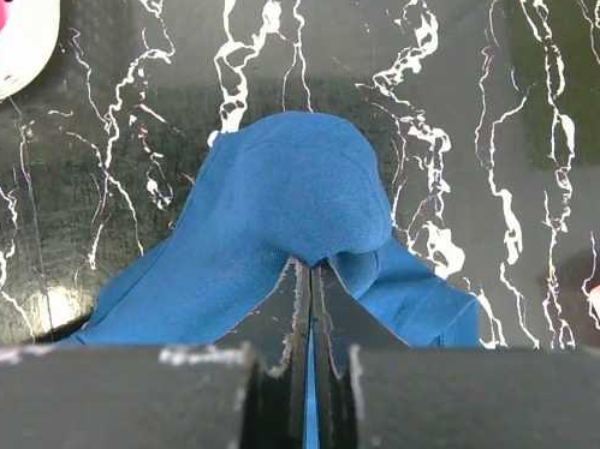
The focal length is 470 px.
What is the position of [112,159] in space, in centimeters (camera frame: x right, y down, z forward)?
(-11.3, -4.0, 28.5)

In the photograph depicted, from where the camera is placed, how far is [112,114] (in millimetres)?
284

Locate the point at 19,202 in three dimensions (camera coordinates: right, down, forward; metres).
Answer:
(-0.164, -0.013, 0.278)

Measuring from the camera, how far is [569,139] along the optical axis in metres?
0.332

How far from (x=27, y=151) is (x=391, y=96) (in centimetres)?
22.8

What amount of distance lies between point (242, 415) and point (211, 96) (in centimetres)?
27.9

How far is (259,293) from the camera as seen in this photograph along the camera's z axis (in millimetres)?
172

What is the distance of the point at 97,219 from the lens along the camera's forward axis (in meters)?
0.285

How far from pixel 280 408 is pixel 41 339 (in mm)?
281

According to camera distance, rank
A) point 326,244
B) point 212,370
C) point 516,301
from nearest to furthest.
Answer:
point 212,370 → point 326,244 → point 516,301

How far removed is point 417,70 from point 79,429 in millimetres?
319

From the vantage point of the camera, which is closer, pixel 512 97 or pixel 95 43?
pixel 95 43

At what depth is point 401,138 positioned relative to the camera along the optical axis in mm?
312

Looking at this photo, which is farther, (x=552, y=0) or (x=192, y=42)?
(x=552, y=0)

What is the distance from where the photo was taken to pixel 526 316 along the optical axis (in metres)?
0.331

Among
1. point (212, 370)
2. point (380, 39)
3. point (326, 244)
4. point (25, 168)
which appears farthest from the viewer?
point (380, 39)

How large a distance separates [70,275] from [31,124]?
92 mm

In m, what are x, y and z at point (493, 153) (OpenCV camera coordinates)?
(0.136, -0.050, 0.323)

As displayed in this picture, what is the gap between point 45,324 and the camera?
0.929 ft

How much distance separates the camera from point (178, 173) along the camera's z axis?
0.291 meters

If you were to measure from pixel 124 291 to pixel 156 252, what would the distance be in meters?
0.028

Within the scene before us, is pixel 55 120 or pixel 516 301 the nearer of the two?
pixel 55 120

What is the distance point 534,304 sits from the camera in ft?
1.088
